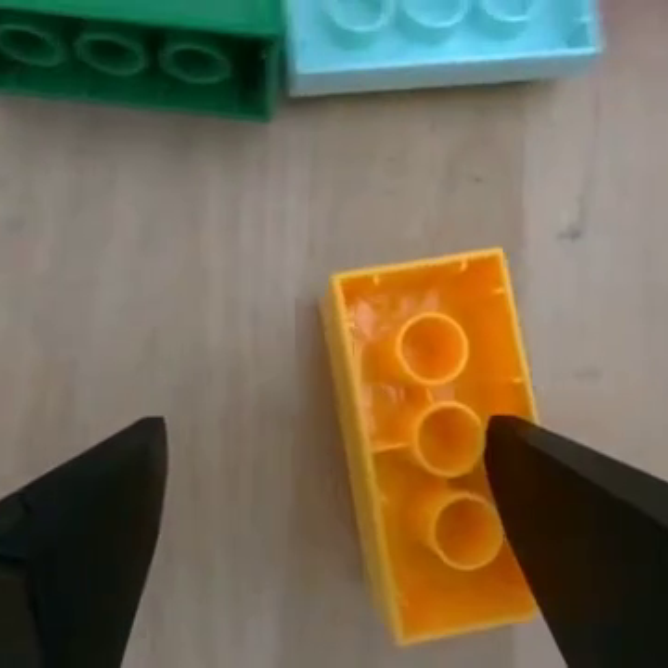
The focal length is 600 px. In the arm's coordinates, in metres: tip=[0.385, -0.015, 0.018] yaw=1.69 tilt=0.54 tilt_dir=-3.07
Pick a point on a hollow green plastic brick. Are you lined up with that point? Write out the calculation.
Hollow green plastic brick: pixel (156, 54)
Spot straight below the gripper: (316, 439)
Gap right in the image ~ -0.033 m
Gap up in the image ~ 0.074 m
Image right, in the arm's axes = (cos(yaw), sin(yaw)) = (cos(1.69), sin(1.69)) = (-0.119, 0.993)
Image up, in the arm's axes = (-sin(yaw), cos(yaw)) = (-0.993, -0.119)
Move = gap right * image right + gap up * image up = -0.033 * (-0.119, 0.993) + 0.074 * (-0.993, -0.119) = (-0.070, -0.042) m
New position = tip + move = (0.385, -0.015) + (-0.070, -0.042) = (0.315, -0.057) m
Distance to move = sqrt((-0.070)**2 + (-0.042)**2) = 0.082 m
Lined up (within 0.02 m)? 0.082 >= 0.02, so no
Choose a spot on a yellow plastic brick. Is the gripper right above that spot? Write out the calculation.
Yellow plastic brick: pixel (420, 316)
Spot straight below the gripper: (316, 439)
Gap right in the image ~ 0.017 m
Gap up in the image ~ 0.022 m
Image right, in the arm's axes = (cos(yaw), sin(yaw)) = (cos(1.69), sin(1.69)) = (-0.119, 0.993)
Image up, in the arm's axes = (-sin(yaw), cos(yaw)) = (-0.993, -0.119)
Move = gap right * image right + gap up * image up = 0.017 * (-0.119, 0.993) + 0.022 * (-0.993, -0.119) = (-0.024, 0.014) m
New position = tip + move = (0.385, -0.015) + (-0.024, 0.014) = (0.361, -0.001) m
Distance to move = sqrt((-0.024)**2 + 0.014**2) = 0.028 m
Lined up (within 0.02 m)? 0.028 >= 0.02, so no
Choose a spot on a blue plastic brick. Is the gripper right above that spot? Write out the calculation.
Blue plastic brick: pixel (370, 45)
Spot straight below the gripper: (316, 439)
Gap right in the image ~ 0.010 m
Gap up in the image ~ 0.079 m
Image right, in the arm's axes = (cos(yaw), sin(yaw)) = (cos(1.69), sin(1.69)) = (-0.119, 0.993)
Image up, in the arm's axes = (-sin(yaw), cos(yaw)) = (-0.993, -0.119)
Move = gap right * image right + gap up * image up = 0.010 * (-0.119, 0.993) + 0.079 * (-0.993, -0.119) = (-0.080, 0.001) m
New position = tip + move = (0.385, -0.015) + (-0.080, 0.001) = (0.305, -0.014) m
Distance to move = sqrt((-0.080)**2 + 0.001**2) = 0.080 m
Lined up (within 0.02 m)? 0.080 >= 0.02, so no
